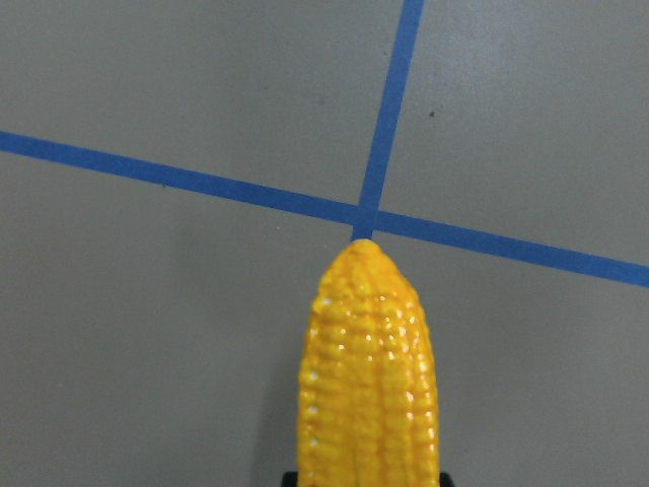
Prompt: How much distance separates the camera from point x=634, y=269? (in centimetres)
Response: About 22.7 centimetres from the camera.

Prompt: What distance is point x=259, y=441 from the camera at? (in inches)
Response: 9.2 inches from the camera.

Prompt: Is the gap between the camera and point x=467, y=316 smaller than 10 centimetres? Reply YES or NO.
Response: NO

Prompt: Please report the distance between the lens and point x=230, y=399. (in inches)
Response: 9.2 inches or so.

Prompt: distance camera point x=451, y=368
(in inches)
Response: 9.1 inches or so.

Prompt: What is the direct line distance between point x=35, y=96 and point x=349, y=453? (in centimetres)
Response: About 23.4 centimetres, straight-line.

